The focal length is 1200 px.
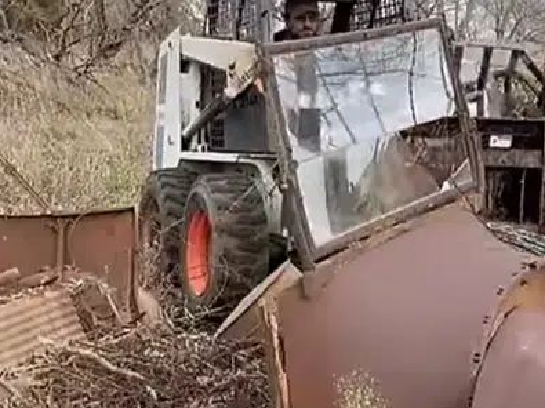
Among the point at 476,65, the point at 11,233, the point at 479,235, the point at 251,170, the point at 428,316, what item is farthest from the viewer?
the point at 476,65

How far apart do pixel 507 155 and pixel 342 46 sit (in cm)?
382

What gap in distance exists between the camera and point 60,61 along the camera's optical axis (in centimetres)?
1290

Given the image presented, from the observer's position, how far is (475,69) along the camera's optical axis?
7931 mm

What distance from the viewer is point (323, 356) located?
254 centimetres

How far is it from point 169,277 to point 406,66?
2144 millimetres

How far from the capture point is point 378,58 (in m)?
3.48

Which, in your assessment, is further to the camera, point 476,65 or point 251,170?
point 476,65

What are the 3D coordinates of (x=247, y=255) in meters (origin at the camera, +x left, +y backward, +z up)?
(0.10, -4.99, -0.21)

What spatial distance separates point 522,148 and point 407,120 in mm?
3740

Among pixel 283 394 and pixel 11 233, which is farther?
pixel 11 233

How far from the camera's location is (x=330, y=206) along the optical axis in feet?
9.83

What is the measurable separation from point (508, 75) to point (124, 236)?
14.5 feet

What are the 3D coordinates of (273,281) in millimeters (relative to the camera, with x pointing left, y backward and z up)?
(-3, -2625, -170)

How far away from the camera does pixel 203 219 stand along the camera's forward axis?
533 centimetres

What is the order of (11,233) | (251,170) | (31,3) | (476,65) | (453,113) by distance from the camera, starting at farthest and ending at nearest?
(31,3) → (476,65) → (251,170) → (11,233) → (453,113)

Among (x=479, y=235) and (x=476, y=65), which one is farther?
(x=476, y=65)

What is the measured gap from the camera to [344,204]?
303cm

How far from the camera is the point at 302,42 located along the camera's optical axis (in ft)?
10.5

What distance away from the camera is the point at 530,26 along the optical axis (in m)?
20.3

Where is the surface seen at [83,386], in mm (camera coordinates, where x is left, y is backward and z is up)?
(543, -3443, -525)

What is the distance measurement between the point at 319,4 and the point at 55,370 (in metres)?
3.95

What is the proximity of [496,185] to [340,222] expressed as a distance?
434 centimetres
